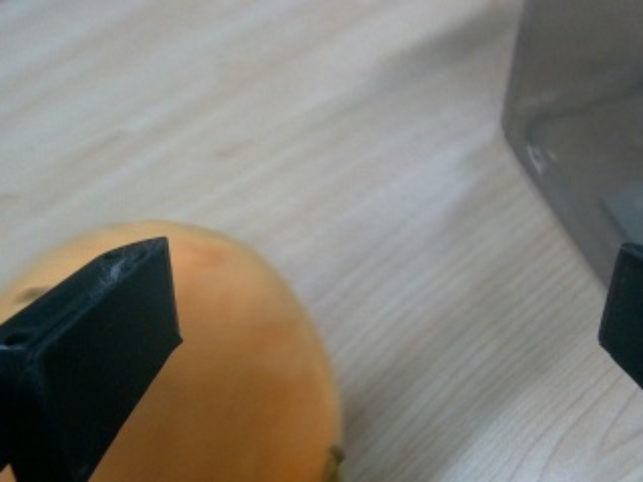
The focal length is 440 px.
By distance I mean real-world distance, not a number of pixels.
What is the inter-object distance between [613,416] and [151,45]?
0.341 meters

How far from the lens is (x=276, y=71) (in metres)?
0.279

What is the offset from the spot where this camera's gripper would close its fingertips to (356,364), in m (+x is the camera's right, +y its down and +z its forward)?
(-0.001, 0.046, 0.077)

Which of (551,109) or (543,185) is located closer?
(543,185)

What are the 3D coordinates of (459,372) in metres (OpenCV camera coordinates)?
(0.059, 0.056, 0.182)

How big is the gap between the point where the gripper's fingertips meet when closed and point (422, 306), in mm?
92

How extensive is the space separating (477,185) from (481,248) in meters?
0.036

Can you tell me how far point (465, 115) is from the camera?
24.4 cm

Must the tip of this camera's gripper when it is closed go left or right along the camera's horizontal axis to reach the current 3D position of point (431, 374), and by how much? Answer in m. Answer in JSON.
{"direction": "right", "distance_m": 0.030}

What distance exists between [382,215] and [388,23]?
0.149 metres

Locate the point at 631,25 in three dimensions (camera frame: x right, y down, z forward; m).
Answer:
(0.196, -0.136, 0.261)

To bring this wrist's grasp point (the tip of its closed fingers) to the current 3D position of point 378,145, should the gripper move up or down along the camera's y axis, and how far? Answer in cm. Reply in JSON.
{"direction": "up", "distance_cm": 6.1}

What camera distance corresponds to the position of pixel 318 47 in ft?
0.935

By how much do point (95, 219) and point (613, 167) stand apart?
277 mm

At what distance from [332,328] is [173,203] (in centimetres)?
11.2

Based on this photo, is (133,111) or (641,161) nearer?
(641,161)

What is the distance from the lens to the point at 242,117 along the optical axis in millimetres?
264

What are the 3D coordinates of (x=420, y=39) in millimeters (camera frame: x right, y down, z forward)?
(64, -130, 277)

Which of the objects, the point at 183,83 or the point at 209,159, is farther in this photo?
the point at 183,83

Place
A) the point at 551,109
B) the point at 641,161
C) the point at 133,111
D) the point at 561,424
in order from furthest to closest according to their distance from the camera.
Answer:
the point at 133,111
the point at 551,109
the point at 641,161
the point at 561,424

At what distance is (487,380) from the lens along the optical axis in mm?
179

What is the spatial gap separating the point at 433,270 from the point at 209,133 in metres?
0.152

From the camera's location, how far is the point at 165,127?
26.8 cm

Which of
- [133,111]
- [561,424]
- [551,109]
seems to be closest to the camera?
[561,424]

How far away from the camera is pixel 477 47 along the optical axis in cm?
26.8

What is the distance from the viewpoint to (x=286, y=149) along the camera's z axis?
0.249 m

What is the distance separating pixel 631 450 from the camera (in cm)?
16.0
